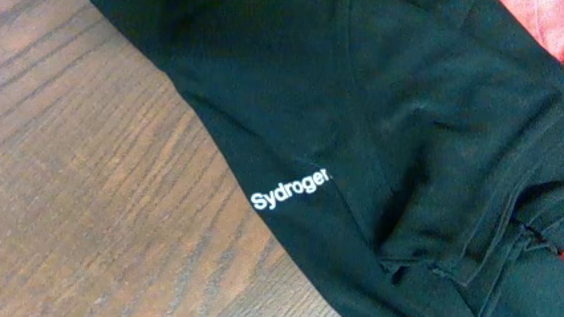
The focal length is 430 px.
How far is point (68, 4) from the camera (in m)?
0.31
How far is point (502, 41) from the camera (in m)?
0.29
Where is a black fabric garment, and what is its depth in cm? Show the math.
Location: (409, 131)
Endpoints: (318, 288), (548, 55)
Span in pixels = sqrt((548 - 318)**2 + (288 - 55)**2) = 327 px
True span ~ 22.2 cm
Depth = focal length * true span / span in pixels = 430 * 22.2 / 327 = 29.2 cm
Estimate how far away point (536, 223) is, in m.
0.30
